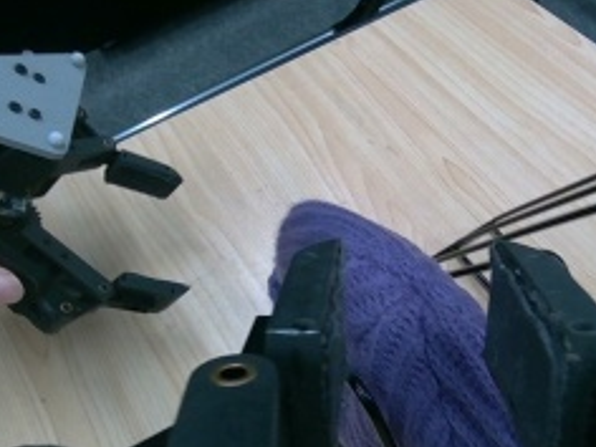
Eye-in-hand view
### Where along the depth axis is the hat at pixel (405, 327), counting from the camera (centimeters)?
approximately 12.9 cm

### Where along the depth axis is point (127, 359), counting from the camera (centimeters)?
approximately 34.0 cm

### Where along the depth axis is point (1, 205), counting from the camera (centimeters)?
approximately 26.5 cm

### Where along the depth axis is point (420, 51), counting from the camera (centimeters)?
approximately 45.8 cm

